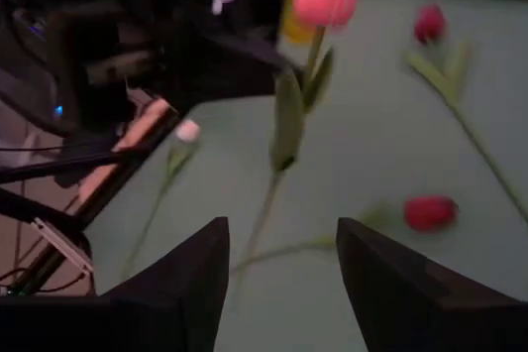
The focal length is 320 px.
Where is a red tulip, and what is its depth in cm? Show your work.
Pixel: (432, 209)
Edge pixels: (430, 196), (430, 230)
Size in pixels = 230 − 196 = 34 px
Actual size ≈ 3.1 cm
Depth = focal length × actual size / size in pixels = 320 × 3.1 / 34 = 29.2 cm
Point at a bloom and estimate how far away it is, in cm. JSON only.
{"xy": [324, 10], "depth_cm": 17.5}
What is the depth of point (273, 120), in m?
0.522
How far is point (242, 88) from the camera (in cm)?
19.0
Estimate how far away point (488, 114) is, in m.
0.337
